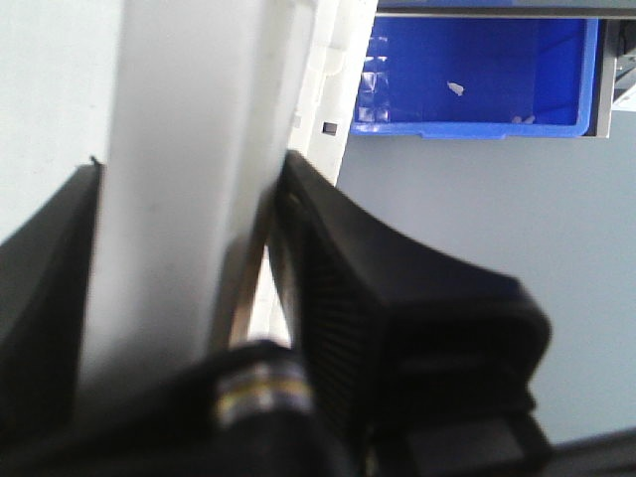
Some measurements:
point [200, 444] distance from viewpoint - 0.060 m.
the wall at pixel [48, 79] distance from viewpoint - 0.309 m.
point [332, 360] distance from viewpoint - 0.079 m.
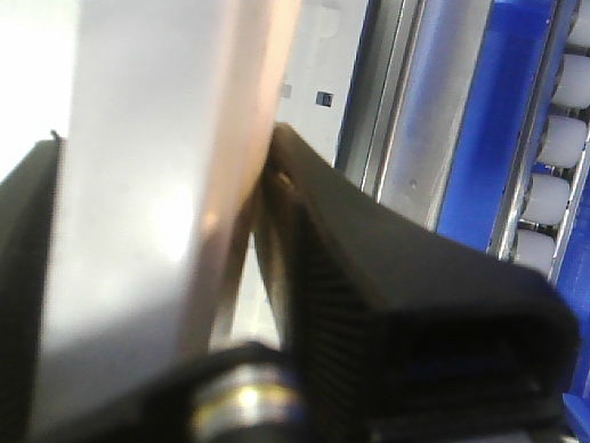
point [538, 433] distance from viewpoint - 0.063 m.
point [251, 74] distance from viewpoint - 0.084 m.
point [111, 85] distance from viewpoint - 0.078 m.
